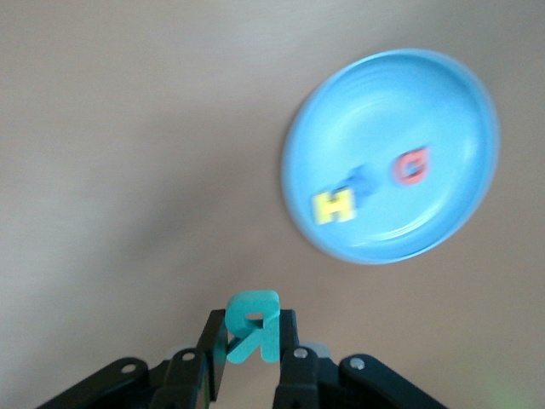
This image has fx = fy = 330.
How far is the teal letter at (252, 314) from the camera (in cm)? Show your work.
Physical span: about 2.8 cm
Opposite edges: (252, 290), (252, 352)
Span in pixels = 352 - 290 = 62 px
Depth = focal length * physical span / span in pixels = 330 * 2.8 / 62 = 14.9 cm
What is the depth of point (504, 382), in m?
0.444
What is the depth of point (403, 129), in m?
0.311
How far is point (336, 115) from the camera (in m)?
0.299
